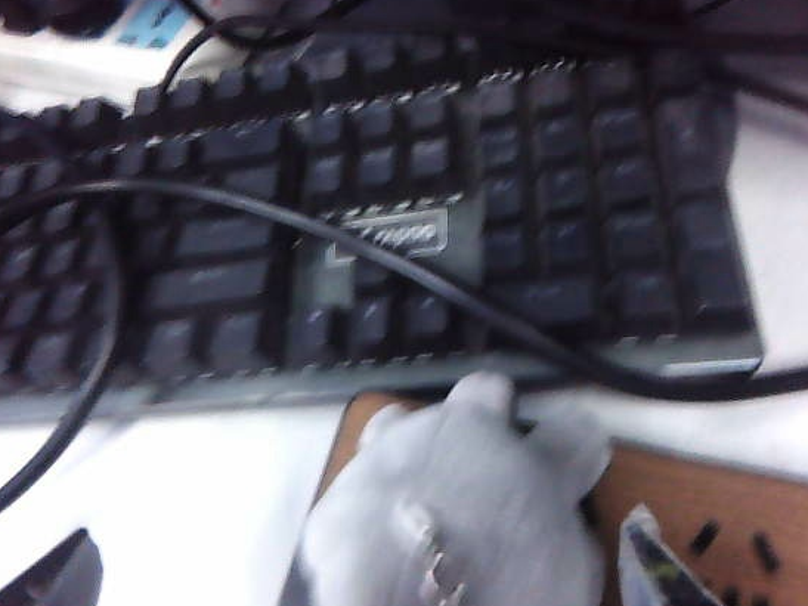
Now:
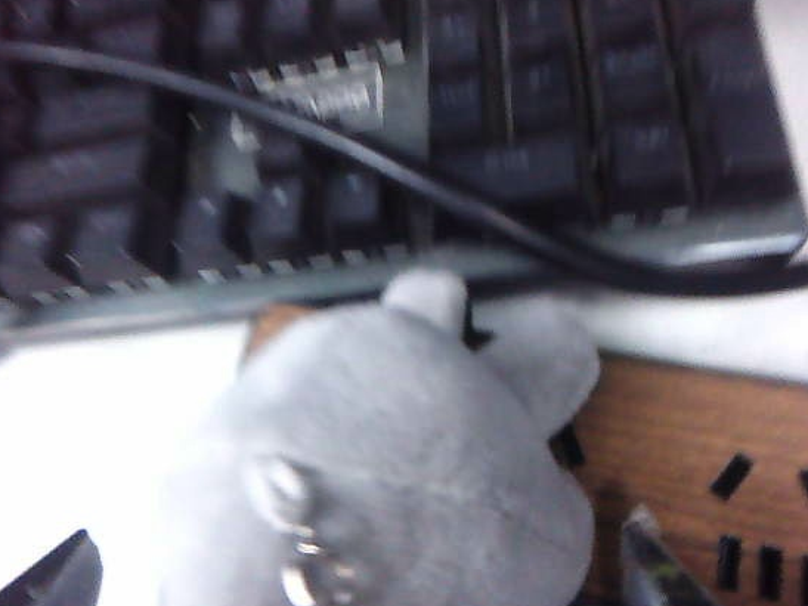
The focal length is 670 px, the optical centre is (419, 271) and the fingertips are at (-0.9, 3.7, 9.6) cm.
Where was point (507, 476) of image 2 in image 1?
[552, 523]
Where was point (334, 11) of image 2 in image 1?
[412, 167]
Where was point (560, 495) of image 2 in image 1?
[584, 542]
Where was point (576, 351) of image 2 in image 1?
[595, 440]
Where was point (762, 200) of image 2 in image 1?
[730, 331]
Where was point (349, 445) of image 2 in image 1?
[456, 497]
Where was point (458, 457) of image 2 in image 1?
[522, 509]
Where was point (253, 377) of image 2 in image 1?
[385, 450]
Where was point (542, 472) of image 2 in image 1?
[572, 524]
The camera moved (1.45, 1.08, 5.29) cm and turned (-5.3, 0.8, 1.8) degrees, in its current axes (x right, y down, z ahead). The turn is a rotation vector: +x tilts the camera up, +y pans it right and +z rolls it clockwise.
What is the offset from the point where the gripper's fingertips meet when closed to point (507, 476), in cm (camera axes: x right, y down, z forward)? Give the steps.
Same point in image 1: (552, 523)
Lens distortion: small
With the camera's turn undone = (552, 523) rotated by (5.3, -0.8, -1.8) degrees = (545, 450)
Disparity in x = 545 - 507 = 38 px
Pixels from centre = 545 - 419 = 126 px
Depth = (focal length * move right - pixels from centre * move ahead) / disparity = (670 * 1.45 - 126 * 5.29) / 38 = (971.5 - 666.54) / 38 = 304.96 / 38 = 8.0 cm
Right of the camera = (x - centre x) * depth / focal length = (507 - 419) * 8.0 / 670 = 1.1 cm
Down from the camera = (y - centre y) * depth / focal length = (476 - 271) * 8.0 / 670 = 2.4 cm
From the fingertips = (right, down, depth) - fingertips = (1.1, 2.4, 8.0) - (-0.9, 3.7, 9.6) = (2.0, -1.3, -1.6) cm
Between the fingers? no
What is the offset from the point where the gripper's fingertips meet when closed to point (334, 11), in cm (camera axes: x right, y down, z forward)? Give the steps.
Same point in image 1: (412, 167)
Lens distortion: small
With the camera's turn undone = (412, 167) rotated by (5.3, -0.8, -1.8) degrees = (398, 103)
Disparity in y = 103 - 11 = 92 px
Pixels from centre = 103 - 271 = -168 px
Depth = (focal length * move down - pixels from centre * move ahead) / disparity = (670 * 1.08 - (-168) * 5.29) / 92 = (723.6 - (-888.72)) / 92 = 1612.32 / 92 = 17.5 cm
Right of the camera = (x - centre x) * depth / focal length = (334 - 419) * 17.5 / 670 = -2.2 cm
Down from the camera = (y - centre y) * depth / focal length = (11 - 271) * 17.5 / 670 = -6.8 cm
From the fingertips = (right, down, depth) - fingertips = (-2.2, -6.8, 17.5) - (-0.9, 3.7, 9.6) = (-1.3, -10.5, 7.9) cm
Between the fingers? no
